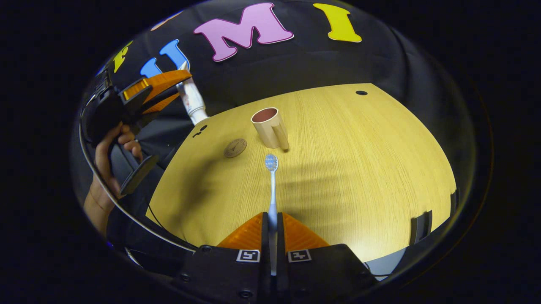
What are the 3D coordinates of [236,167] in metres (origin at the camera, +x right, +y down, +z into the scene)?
(-0.098, 0.039, 0.382)

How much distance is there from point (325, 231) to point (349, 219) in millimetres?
48

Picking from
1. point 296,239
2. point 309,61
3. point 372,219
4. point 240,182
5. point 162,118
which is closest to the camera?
point 296,239

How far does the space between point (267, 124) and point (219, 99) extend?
0.500 meters

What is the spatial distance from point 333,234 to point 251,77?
692 millimetres

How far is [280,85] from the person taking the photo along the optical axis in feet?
1.852

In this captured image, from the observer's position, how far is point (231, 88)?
0.583 m

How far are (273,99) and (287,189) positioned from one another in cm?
53.8

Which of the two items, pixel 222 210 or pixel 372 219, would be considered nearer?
pixel 372 219

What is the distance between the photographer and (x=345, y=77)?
46.1 centimetres

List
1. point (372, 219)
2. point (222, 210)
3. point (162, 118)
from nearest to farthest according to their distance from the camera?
1. point (372, 219)
2. point (222, 210)
3. point (162, 118)

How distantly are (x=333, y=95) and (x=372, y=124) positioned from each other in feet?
0.841

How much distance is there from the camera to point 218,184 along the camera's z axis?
1.192 feet

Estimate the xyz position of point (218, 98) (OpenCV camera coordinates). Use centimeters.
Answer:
(-28.6, -35.8, 63.9)

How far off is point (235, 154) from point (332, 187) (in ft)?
1.013

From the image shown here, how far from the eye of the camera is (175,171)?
542 mm

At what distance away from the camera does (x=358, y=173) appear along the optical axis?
230mm

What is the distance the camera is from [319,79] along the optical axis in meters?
0.503

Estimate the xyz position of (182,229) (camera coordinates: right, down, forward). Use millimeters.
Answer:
(-268, 255, 286)

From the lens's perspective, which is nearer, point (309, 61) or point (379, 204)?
point (379, 204)

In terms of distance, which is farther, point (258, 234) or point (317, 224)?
point (317, 224)

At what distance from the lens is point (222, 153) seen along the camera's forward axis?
0.464m

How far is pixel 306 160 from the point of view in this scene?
307mm
